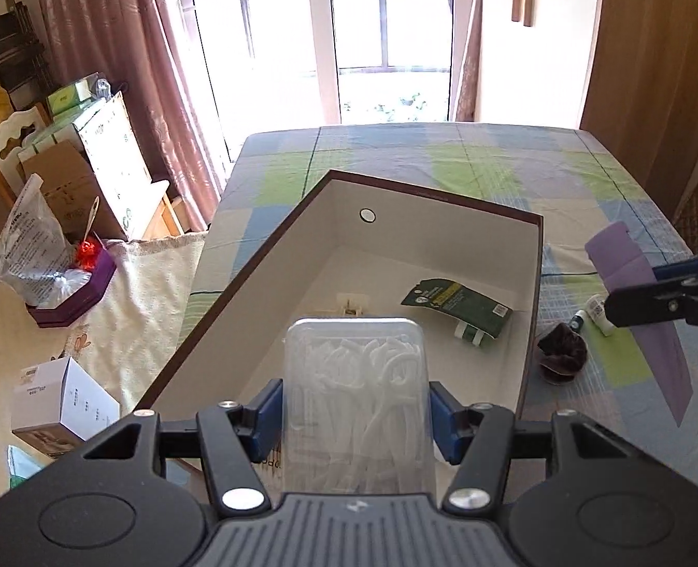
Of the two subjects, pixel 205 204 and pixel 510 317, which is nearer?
pixel 510 317

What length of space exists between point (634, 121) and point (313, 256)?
91.2cm

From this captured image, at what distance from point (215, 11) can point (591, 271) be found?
1917 mm

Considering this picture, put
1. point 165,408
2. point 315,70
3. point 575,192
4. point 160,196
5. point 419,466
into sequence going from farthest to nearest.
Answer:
point 315,70 → point 160,196 → point 575,192 → point 165,408 → point 419,466

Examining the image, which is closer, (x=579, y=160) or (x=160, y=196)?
(x=579, y=160)

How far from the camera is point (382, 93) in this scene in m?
1.854

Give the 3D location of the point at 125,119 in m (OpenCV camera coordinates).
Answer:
(-0.820, -0.606, 1.152)

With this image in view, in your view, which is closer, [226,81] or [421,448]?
[421,448]

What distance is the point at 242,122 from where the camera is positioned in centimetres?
189.2

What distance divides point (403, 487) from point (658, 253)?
622mm

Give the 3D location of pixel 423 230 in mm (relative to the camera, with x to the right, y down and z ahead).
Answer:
(87, -63, 446)

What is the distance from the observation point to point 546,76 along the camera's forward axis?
2.850ft

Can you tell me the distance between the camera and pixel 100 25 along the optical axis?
45.94 inches

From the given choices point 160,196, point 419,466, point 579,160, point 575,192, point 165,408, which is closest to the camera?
point 419,466

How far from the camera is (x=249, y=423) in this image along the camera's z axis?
101 millimetres

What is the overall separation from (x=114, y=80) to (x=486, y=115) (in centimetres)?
167.2

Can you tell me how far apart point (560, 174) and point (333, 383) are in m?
0.685

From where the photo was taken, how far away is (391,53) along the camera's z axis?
5.536ft

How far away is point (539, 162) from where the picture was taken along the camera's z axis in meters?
0.661

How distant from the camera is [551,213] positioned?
552 millimetres

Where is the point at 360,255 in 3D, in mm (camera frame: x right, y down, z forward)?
(15, -36, 505)

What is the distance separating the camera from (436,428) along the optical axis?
11.5 cm

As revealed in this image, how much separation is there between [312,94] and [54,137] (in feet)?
4.282
